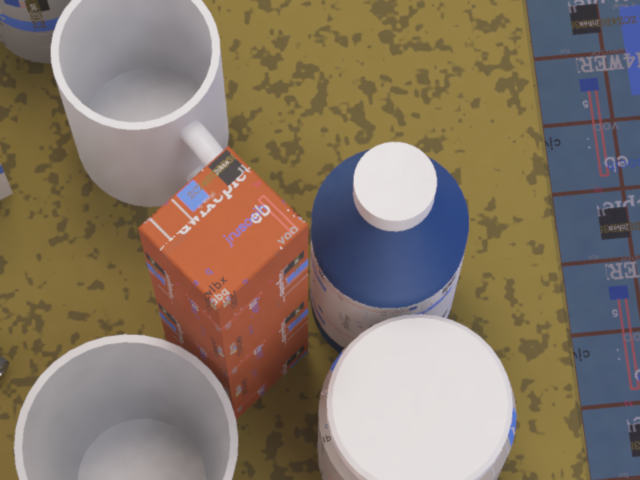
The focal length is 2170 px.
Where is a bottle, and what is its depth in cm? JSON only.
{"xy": [384, 241], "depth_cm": 80.4}
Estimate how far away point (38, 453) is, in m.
0.856
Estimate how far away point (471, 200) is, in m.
0.955
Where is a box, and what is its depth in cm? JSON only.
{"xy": [231, 277], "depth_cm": 74.9}
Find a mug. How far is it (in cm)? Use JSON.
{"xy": [141, 84], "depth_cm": 96.5}
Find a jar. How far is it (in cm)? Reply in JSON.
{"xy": [415, 405], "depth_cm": 82.5}
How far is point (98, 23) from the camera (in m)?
0.904
